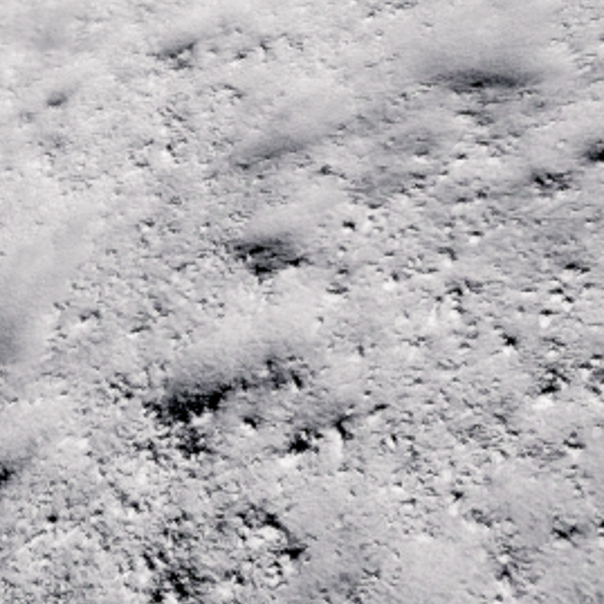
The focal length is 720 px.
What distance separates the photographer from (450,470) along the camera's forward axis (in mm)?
3241

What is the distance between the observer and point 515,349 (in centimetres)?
339

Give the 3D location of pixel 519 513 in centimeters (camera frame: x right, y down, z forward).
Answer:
(90, 85, 294)

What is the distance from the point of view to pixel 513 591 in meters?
2.78

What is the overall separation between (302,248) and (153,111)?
290 cm

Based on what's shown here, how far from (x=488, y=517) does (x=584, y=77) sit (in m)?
2.84

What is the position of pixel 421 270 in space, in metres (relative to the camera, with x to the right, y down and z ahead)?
(0.69, -0.19, 4.03)

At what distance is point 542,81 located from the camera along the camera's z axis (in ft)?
14.6

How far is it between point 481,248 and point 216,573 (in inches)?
80.0

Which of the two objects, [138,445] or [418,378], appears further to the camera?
[138,445]

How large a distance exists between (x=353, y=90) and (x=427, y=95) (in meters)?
0.78

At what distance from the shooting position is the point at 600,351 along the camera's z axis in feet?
10.2

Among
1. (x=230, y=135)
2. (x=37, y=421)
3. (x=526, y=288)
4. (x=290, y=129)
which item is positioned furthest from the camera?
(x=230, y=135)

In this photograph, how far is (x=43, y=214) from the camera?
22.5 ft

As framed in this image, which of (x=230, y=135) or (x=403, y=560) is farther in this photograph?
(x=230, y=135)

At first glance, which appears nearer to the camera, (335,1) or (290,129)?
(290,129)

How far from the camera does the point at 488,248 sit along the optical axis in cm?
385

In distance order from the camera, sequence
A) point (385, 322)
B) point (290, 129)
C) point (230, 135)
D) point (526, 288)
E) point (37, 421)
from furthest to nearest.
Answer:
1. point (230, 135)
2. point (290, 129)
3. point (37, 421)
4. point (385, 322)
5. point (526, 288)

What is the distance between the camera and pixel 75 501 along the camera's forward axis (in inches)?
176

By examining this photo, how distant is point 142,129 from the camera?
6.82 metres

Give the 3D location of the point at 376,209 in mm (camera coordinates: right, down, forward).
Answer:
(495, -603, 4567)

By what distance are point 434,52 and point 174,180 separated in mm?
2376

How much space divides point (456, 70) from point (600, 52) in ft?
3.64
